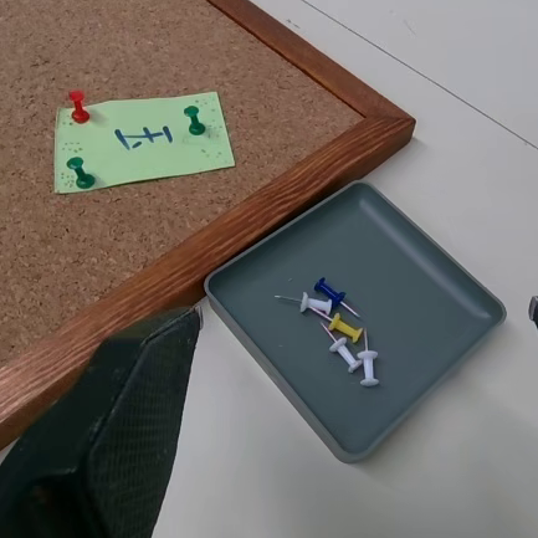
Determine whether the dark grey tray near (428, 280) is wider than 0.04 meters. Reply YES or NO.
YES.

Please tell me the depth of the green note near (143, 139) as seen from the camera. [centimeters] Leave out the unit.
22.6

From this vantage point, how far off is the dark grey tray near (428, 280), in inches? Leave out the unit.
8.7

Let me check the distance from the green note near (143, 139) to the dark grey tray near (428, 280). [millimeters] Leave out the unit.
146

